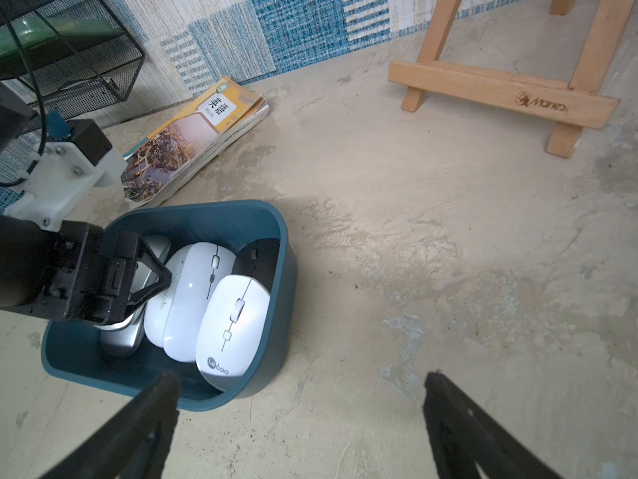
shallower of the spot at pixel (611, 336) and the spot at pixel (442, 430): the spot at pixel (442, 430)
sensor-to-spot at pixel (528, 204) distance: 9.9in
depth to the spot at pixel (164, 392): 3.3in
